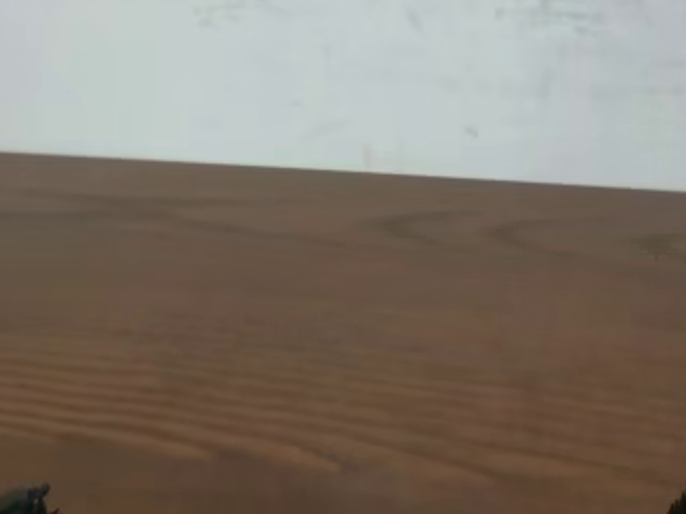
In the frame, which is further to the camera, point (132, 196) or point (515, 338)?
point (132, 196)

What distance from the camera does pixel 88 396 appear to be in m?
0.364

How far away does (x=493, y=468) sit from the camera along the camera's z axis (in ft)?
1.047

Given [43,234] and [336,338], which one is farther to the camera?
[43,234]

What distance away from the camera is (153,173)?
0.621 meters

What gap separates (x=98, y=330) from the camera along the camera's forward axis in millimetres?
415

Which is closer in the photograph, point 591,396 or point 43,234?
point 591,396

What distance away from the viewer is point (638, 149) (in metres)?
0.582

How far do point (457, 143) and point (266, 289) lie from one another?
24.0 cm

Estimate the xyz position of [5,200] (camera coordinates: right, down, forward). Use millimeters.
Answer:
(-275, -45, 572)

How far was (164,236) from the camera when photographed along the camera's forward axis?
0.518 meters

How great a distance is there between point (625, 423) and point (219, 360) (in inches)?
8.67

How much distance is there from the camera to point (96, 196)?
22.86 inches

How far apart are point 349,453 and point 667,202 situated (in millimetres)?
391

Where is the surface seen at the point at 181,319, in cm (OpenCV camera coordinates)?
(-9.9, 3.9, 42.6)

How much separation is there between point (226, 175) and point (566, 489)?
1.350 feet

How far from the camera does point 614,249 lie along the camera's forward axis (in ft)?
1.648

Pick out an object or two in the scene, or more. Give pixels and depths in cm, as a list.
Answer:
- white wall [423, 32]: 55.8 cm
